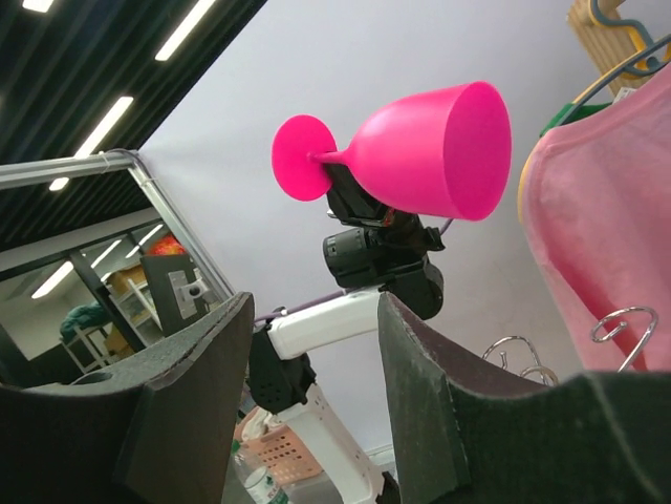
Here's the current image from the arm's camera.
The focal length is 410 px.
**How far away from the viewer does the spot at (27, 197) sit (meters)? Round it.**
3.2 m.

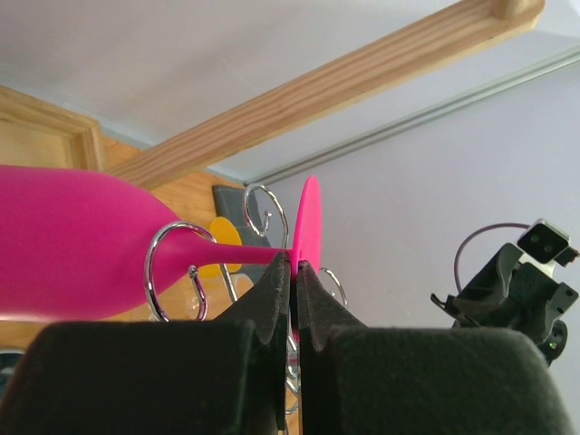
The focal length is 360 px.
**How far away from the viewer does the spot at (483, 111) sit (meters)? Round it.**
0.9 m.

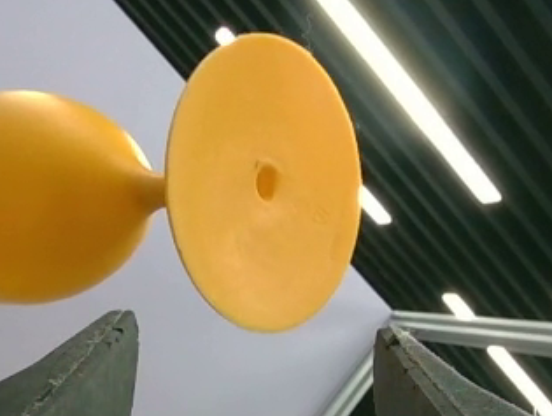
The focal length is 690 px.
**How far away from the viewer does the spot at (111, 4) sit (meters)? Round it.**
0.9 m.

